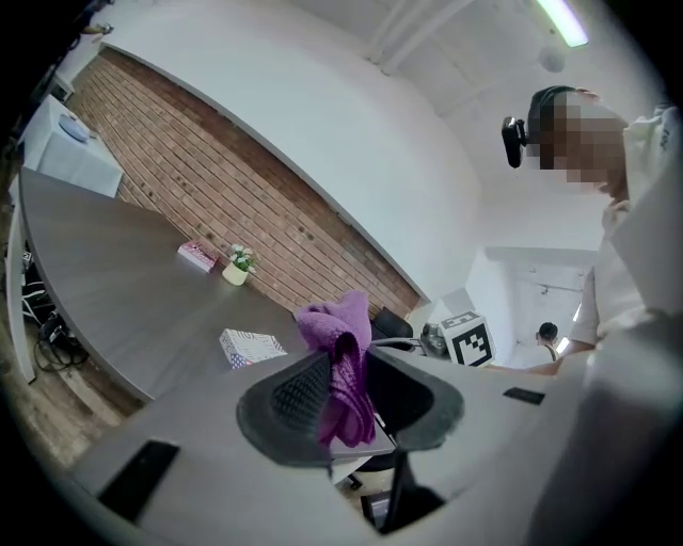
how far away is pixel (415, 267) from the camera in this shot
Use centimetres. Digits only.
=> 113.6
Pixel (236, 312) — depth? Use centimetres. Digits only.
=> 48.3
Give me the depth of pixel (464, 262). Use centimetres. Digits only.
=> 121.0
Which one is closer to the lens, pixel (280, 145) or pixel (475, 347), in this image?
=> pixel (475, 347)
Find the distance between pixel (312, 204) and the camera. Use centimetres. Digits only.
=> 93.3
Where along the depth axis is pixel (453, 229), counting from the camera? Use centimetres. Digits only.
=> 127.9
